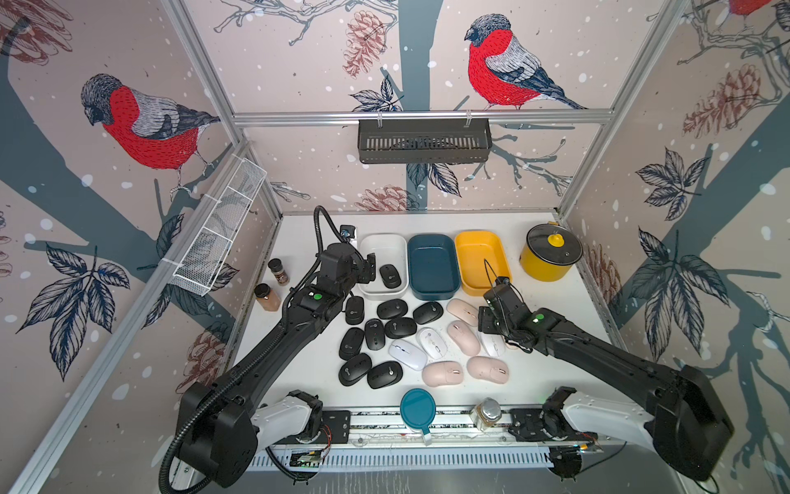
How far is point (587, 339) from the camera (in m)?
0.52
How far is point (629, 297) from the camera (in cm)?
89.1
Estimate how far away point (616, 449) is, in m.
0.70
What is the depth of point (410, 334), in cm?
90.4
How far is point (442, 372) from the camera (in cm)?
81.5
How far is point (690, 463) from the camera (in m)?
0.41
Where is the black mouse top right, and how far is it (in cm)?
(430, 312), 92.1 cm
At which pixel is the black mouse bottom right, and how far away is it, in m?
(388, 373), 0.803 m
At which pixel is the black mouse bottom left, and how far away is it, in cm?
(362, 363), 82.4 cm
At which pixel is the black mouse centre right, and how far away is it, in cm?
(395, 328), 88.9 cm
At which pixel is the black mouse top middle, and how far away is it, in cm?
(393, 308), 93.2 cm
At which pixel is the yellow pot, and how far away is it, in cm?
(545, 257), 93.7 cm
